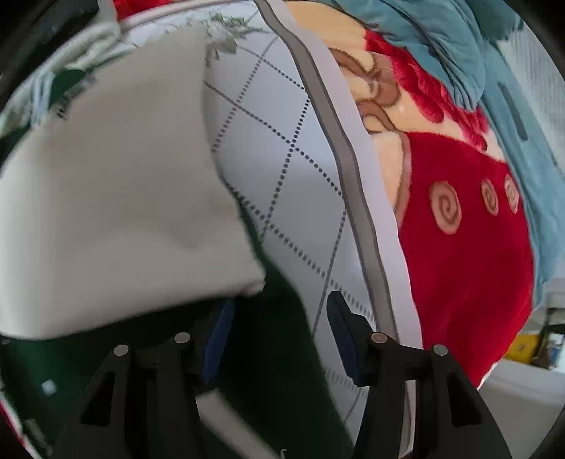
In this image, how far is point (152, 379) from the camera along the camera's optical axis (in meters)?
0.06

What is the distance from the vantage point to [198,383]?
58 mm

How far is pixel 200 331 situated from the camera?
0.08 m

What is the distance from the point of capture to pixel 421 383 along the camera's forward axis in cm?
5.4

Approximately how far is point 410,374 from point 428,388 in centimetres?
1.1

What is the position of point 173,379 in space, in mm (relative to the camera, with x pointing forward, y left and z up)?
(51, 35, -43)

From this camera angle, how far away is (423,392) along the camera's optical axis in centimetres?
4.9

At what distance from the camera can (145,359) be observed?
60 millimetres

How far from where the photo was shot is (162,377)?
0.167 ft

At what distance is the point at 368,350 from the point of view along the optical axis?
7.0 centimetres

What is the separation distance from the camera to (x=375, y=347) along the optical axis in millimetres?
68

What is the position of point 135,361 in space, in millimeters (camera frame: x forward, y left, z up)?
(58, 56, -45)

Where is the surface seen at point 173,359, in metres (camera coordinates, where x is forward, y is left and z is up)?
(0.060, 0.038, -0.041)
